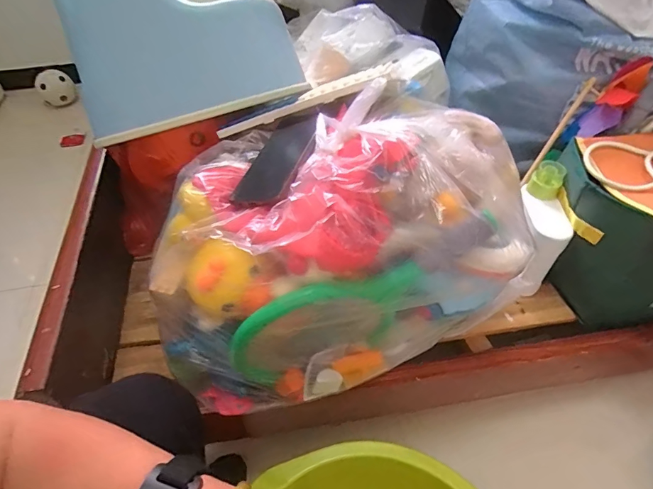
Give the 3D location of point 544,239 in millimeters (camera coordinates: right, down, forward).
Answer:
(345, -8, 642)

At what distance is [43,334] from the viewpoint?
477 mm

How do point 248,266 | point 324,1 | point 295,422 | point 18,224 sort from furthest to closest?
point 18,224 → point 324,1 → point 295,422 → point 248,266

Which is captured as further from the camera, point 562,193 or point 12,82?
point 12,82

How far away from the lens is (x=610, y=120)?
0.692 m

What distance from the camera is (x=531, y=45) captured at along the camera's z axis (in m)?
0.740

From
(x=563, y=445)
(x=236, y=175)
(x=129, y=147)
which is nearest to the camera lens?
(x=236, y=175)

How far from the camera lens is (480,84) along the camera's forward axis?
0.830m

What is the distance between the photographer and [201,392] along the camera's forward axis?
0.562m

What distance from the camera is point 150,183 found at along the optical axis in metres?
0.679

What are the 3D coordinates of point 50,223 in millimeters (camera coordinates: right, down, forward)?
(-996, -75, 1489)

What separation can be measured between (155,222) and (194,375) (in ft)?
1.001

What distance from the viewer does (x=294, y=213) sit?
431 mm

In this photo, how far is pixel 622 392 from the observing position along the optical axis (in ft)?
2.726

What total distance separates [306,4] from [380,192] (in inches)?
34.64

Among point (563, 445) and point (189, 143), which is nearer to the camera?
point (189, 143)

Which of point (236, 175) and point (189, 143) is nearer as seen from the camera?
point (236, 175)

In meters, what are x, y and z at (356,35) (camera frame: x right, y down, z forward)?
(0.064, -0.442, 0.863)

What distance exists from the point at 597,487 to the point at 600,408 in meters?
0.153

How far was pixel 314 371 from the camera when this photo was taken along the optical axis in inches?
20.95

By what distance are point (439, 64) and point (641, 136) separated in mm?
383

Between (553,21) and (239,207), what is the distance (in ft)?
2.108

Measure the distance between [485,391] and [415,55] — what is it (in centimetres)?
67.0
